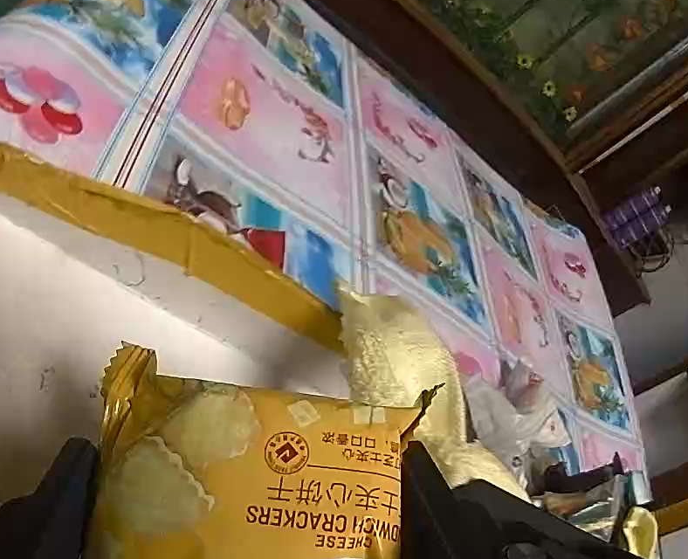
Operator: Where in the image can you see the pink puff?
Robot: This photo doesn't show any pink puff.
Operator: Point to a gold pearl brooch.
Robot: I can't tell, because I don't see any gold pearl brooch.
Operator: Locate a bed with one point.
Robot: This image doesn't seem to have a bed in it.
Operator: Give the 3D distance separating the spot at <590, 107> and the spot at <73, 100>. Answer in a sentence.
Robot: The distance from the spot at <590, 107> to the spot at <73, 100> is 155.4 cm.
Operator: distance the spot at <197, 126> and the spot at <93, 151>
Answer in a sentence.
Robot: In the real scene, the spot at <197, 126> and the spot at <93, 151> are separated by 7.4 cm, point to point.
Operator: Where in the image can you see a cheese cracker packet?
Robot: <251, 510>
